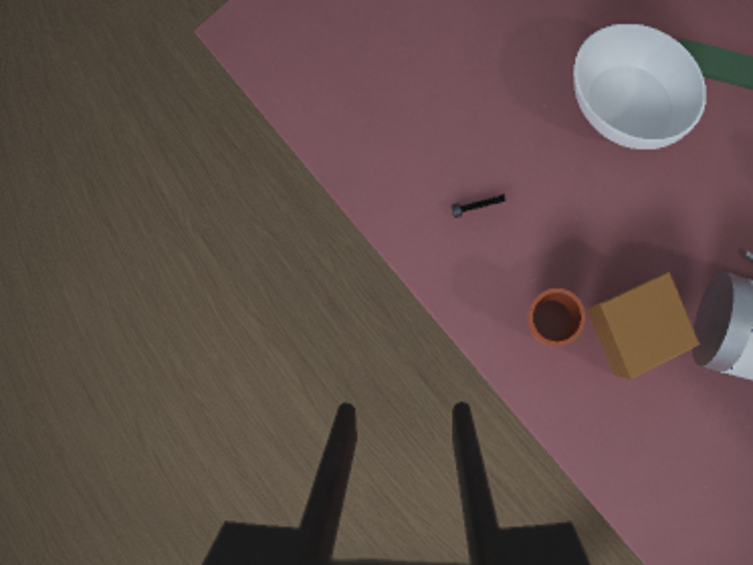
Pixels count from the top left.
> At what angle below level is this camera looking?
74 deg
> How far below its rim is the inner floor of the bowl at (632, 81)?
3.4 cm
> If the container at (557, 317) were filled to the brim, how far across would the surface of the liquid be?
2.8 cm
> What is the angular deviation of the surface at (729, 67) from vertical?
89 deg
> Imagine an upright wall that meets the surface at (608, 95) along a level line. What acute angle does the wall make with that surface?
90 deg
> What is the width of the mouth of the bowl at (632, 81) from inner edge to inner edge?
8.7 cm
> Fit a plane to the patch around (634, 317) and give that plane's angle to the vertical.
90 deg
